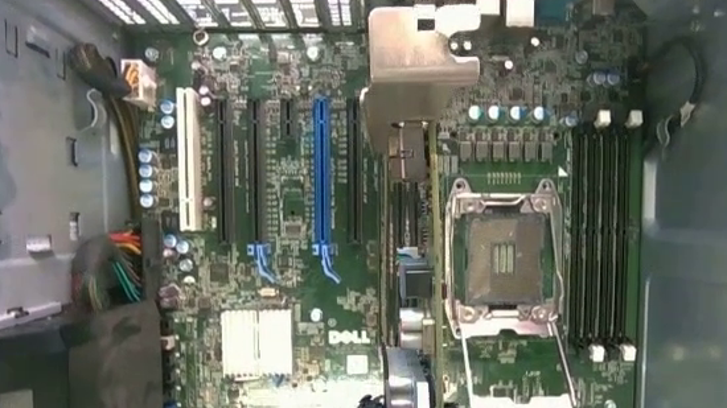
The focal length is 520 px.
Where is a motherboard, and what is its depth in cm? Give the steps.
Position in the image: (270, 196)
Edges: (164, 246), (637, 236)
Size in pixels = √((637 - 164)² + (246 - 236)²) = 473 px
Actual size ≈ 30.2 cm
Distance from the camera = focal length · actual size / size in pixels = 520 · 30.2 / 473 = 33.2 cm
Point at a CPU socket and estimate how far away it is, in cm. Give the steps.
Position in the image: (501, 235)
Edges: (503, 194), (505, 330)
Size in pixels = √((505 - 503)² + (330 - 194)²) = 136 px
Actual size ≈ 8.6 cm
Distance from the camera = focal length · actual size / size in pixels = 520 · 8.6 / 136 = 32.9 cm
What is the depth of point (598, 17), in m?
0.325
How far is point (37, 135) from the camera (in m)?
0.239
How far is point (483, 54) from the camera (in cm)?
32.7
